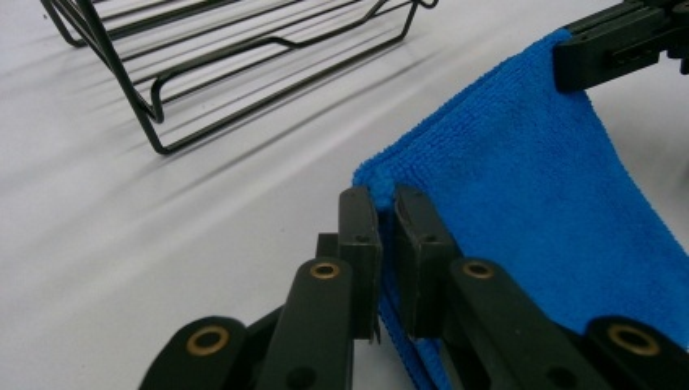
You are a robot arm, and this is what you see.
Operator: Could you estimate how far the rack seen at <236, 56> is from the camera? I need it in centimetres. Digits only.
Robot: 23.4
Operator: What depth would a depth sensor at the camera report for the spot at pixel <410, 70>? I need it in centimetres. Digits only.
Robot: 25.6
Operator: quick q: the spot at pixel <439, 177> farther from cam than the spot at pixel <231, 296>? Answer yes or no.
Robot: no
